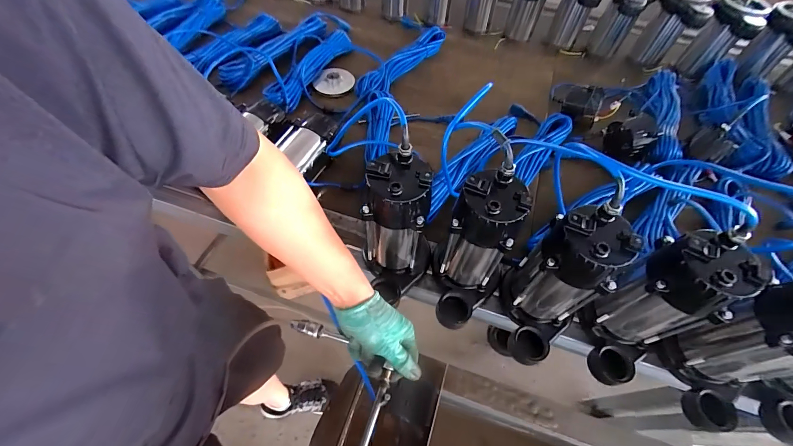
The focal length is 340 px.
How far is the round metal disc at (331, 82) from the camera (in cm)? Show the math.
Edge pixels: (312, 83), (355, 83)
Physical size ≈ 11.5 cm
Size in pixels = 355 − 312 = 43 px
Distance = focal length × physical size ÷ size in pixels = 340 × 11.5 ÷ 43 = 90.9 cm
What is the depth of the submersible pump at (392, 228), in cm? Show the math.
Edge pixels: (398, 149), (392, 305)
Physical size ≈ 23.8 cm
Size in pixels = √((398 − 392)² + (305 − 149)²) = 156 px
Distance = focal length × physical size ÷ size in pixels = 340 × 23.8 ÷ 156 = 51.9 cm
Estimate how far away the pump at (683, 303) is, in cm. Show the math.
Edge pixels: (589, 369), (762, 257)
Physical size ≈ 28.3 cm
Size in pixels = √((762 − 589)² + (369 − 257)²) = 206 px
Distance = focal length × physical size ÷ size in pixels = 340 × 28.3 ÷ 206 = 46.7 cm
